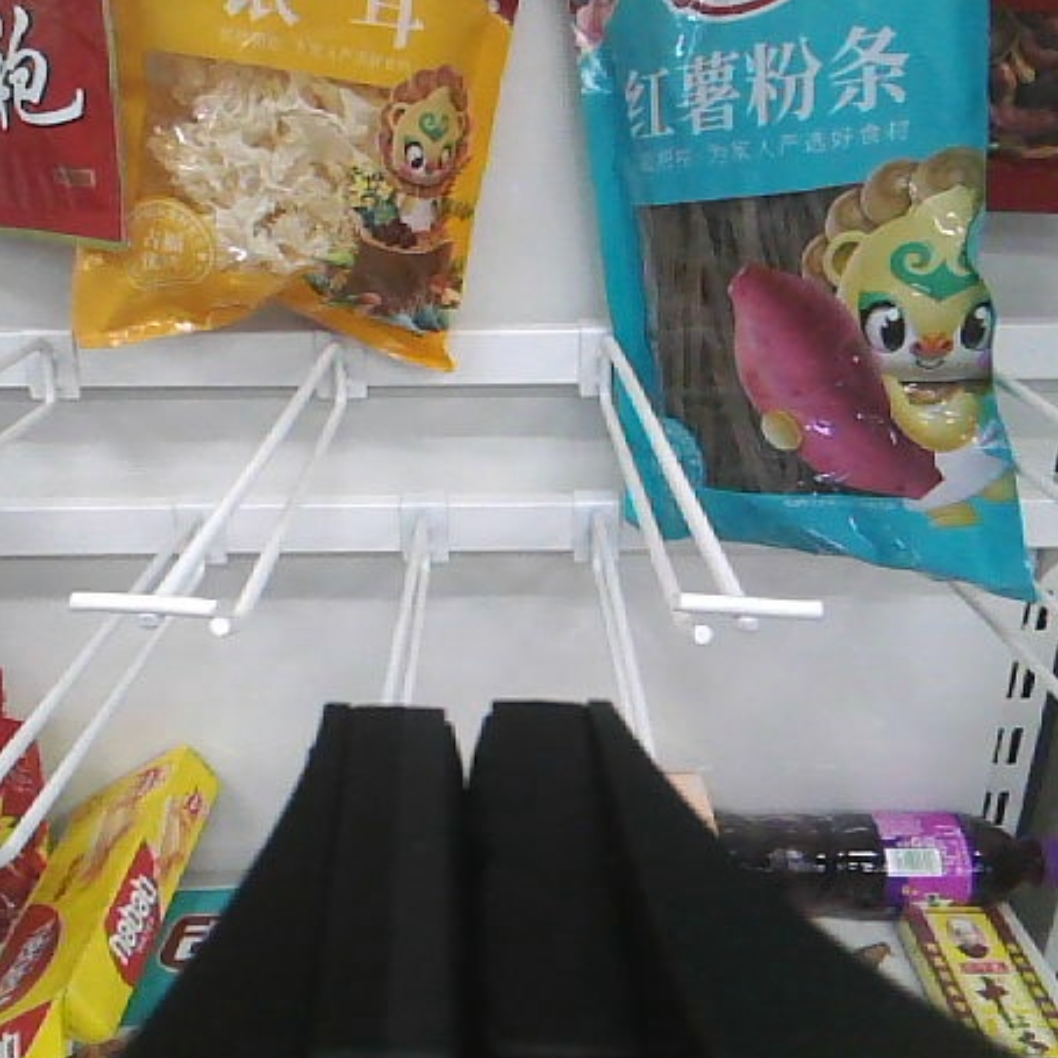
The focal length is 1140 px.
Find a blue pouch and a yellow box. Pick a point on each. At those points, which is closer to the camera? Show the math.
Blue pouch: at (784, 108), depth ≈ 46.8 cm
Yellow box: at (56, 987), depth ≈ 54.2 cm
Depths: 46.8 < 54.2
Closer: blue pouch
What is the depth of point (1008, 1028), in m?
0.602
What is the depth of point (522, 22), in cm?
55.1
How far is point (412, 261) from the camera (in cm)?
54.5
